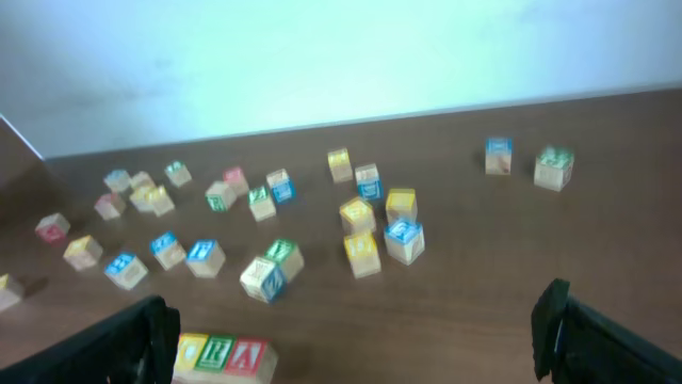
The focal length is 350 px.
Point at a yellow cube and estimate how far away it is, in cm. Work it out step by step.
Location: (358, 243)
Edge pixels: (357, 234), (369, 274)
Span in pixels = √((369 - 357)² + (274 - 234)²) = 42 px
Actual span ≈ 4.4 cm
Depth = focal length · actual span / span in pixels = 350 · 4.4 / 42 = 36.7 cm
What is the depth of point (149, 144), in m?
0.818
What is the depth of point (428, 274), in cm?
35.1
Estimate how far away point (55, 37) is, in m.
0.687
